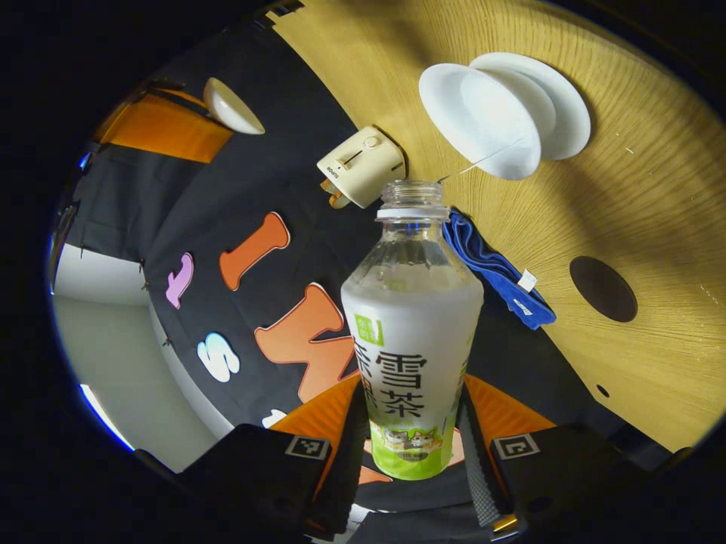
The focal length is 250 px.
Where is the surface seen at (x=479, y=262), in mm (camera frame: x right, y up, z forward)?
(213, 21, 406)

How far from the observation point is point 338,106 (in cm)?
51.4

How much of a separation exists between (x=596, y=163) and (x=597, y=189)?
0.024m

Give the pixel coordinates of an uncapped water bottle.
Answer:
(411,332)

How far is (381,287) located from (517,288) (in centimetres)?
39.0

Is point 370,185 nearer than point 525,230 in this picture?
No

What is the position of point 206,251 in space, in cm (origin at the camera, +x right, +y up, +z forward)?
(-60.1, 8.7, 77.9)

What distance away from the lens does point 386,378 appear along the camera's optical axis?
0.289ft

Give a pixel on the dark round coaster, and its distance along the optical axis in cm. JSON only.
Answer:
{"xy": [603, 289], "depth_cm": 15.2}

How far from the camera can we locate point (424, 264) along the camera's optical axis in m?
0.085

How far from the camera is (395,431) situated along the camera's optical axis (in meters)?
0.097

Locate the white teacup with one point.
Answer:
(486, 125)

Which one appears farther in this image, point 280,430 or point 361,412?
point 361,412

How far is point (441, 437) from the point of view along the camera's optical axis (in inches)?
3.80

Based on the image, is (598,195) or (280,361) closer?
(598,195)

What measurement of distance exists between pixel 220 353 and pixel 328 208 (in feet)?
2.252

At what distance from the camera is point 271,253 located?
28.15 inches

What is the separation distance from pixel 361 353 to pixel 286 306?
2.005 ft

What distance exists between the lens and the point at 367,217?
2.087 ft

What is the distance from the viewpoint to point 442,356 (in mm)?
81
